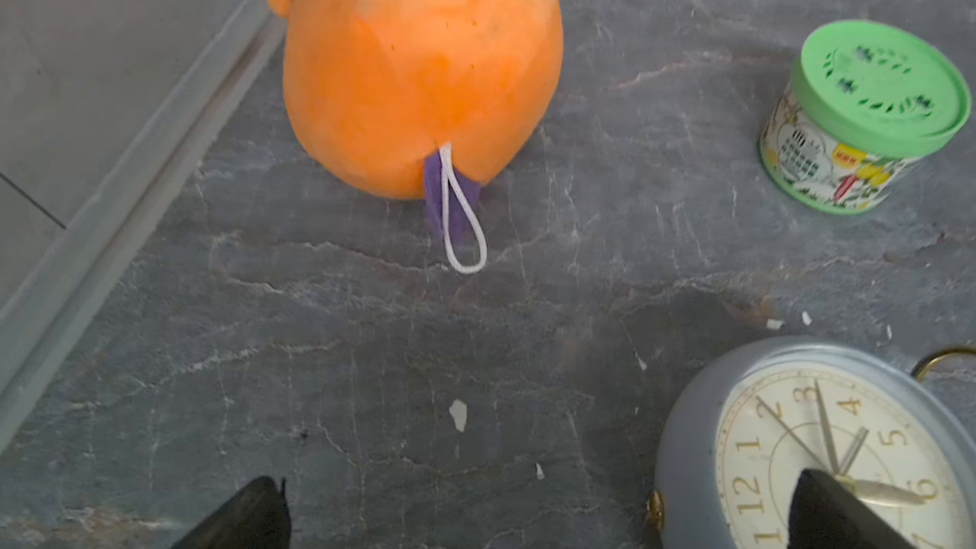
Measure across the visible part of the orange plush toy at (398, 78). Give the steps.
True span ~ 10.4 cm
Edge pixels: (284, 100), (562, 49)
Apparent span = sqrt((562 - 284)**2 + (100 - 49)**2) = 283 px
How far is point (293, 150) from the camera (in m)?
0.24
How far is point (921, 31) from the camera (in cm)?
31.7
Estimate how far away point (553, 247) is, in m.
0.22
